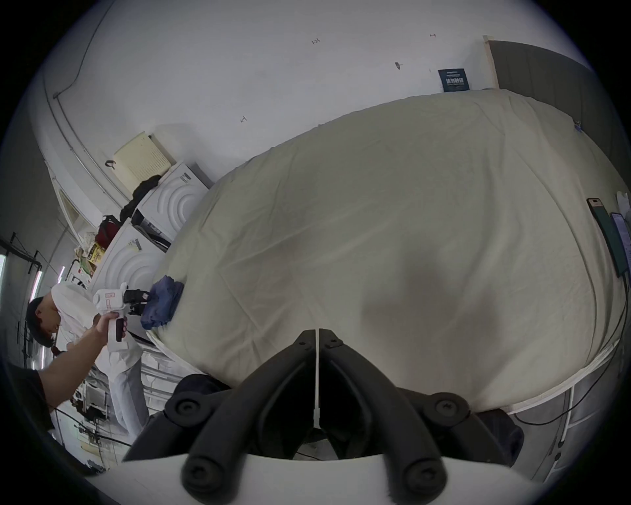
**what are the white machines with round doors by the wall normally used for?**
Washing or drying clothes

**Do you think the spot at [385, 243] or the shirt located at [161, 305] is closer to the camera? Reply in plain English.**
Of the spot at [385, 243] and the shirt located at [161, 305], nearest the camera position is the spot at [385, 243].

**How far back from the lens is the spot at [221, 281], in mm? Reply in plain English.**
The distance from the camera to the spot at [221, 281] is 396 mm.

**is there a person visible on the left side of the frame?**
Yes, there is

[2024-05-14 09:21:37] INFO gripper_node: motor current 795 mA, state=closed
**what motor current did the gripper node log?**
795 mA

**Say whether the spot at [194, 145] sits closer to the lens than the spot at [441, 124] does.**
no

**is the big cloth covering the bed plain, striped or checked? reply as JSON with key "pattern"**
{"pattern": "plain"}

